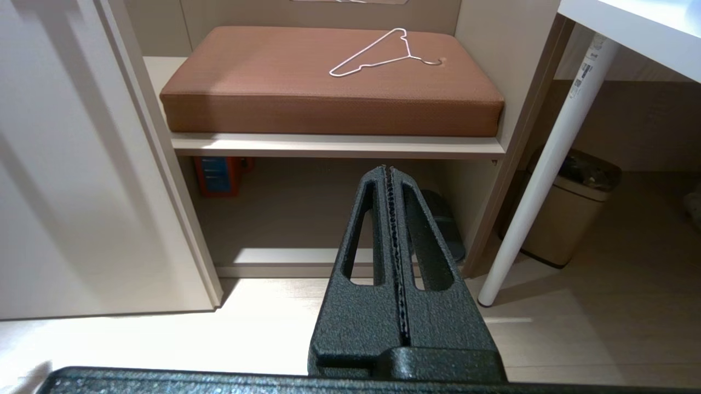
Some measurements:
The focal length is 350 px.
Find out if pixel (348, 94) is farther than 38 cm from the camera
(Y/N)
Y
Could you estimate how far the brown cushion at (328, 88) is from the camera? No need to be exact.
Around 70 cm
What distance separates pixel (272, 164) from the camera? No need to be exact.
Around 124 cm
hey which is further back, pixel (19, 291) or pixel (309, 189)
Pixel (309, 189)
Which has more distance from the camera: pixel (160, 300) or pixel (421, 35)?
Pixel (421, 35)
